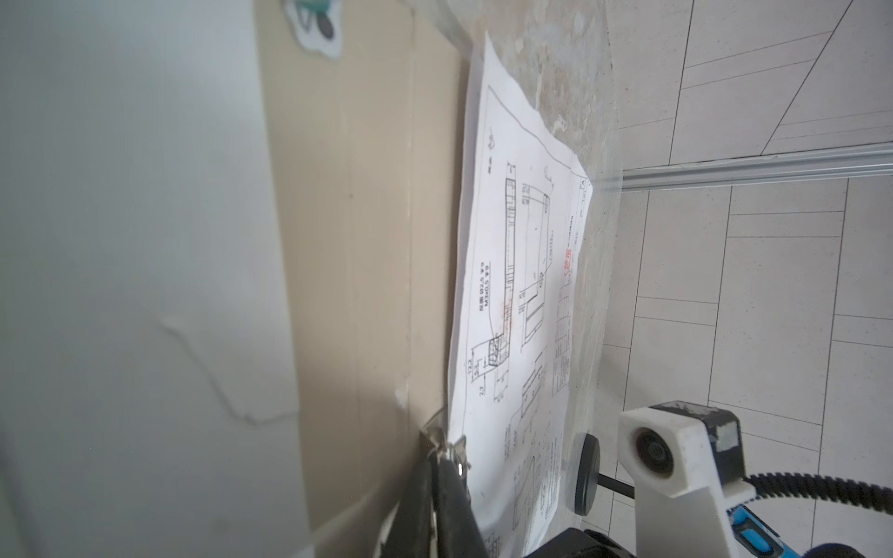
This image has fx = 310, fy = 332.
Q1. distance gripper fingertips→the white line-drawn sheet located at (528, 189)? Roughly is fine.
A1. around 12 centimeters

